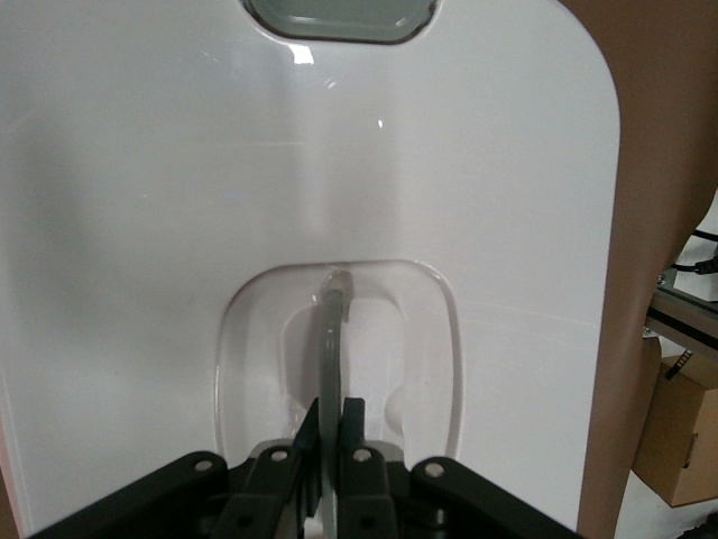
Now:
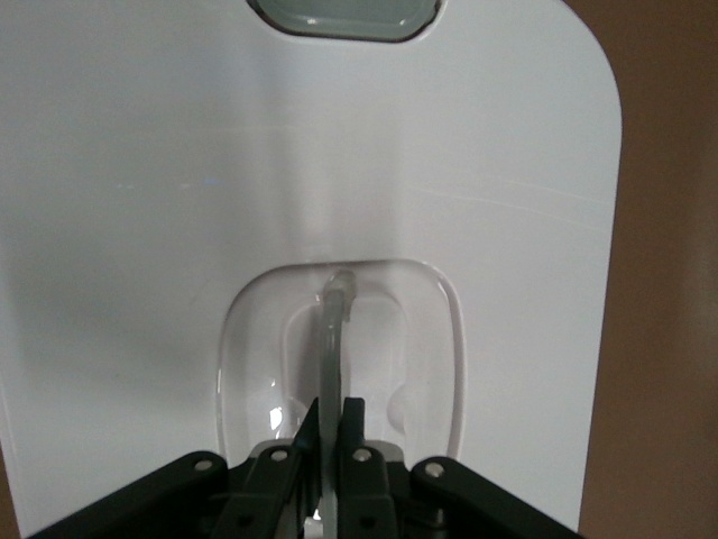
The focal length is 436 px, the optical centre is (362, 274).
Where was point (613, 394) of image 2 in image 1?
hidden
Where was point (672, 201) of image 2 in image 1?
hidden
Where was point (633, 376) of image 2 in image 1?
hidden
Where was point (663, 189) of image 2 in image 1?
hidden
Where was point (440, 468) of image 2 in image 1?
on the gripper
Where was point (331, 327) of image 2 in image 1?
moved
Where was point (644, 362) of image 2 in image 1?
hidden
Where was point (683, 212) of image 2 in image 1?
hidden
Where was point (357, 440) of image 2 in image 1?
on the gripper
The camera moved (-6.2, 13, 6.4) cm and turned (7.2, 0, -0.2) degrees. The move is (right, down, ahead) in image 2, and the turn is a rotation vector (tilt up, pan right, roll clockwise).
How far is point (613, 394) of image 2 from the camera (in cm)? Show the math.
In image 1: hidden, so can't triangulate
Depth by eye ≈ 39.9 cm
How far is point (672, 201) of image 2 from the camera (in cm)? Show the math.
In image 1: hidden, so can't triangulate
Depth by eye ≈ 36.9 cm
